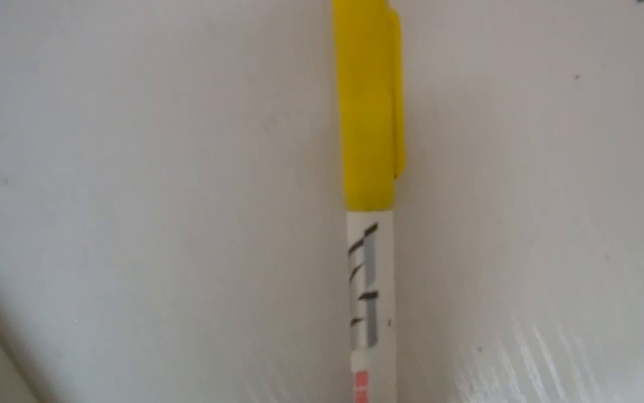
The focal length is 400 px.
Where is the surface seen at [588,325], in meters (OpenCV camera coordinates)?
(0.065, 0.028, 0.087)

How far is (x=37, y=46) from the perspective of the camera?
0.088 metres

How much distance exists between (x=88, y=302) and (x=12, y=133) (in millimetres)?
35

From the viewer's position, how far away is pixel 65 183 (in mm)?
90

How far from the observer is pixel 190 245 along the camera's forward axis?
0.090 m

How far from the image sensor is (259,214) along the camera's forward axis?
0.293 feet

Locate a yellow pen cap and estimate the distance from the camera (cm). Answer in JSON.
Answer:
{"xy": [367, 93], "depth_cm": 7.7}

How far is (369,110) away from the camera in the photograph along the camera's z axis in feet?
0.254

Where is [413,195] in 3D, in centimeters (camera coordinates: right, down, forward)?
(2.1, -0.1, 8.8)

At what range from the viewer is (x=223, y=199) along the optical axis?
0.089 m

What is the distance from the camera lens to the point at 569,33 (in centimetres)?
8.4

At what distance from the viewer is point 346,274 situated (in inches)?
3.49

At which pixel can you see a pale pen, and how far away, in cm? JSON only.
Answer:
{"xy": [369, 313], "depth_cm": 8.0}

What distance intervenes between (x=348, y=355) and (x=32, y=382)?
68 millimetres

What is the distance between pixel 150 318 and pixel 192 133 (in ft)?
0.128

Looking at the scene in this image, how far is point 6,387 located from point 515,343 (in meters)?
0.112
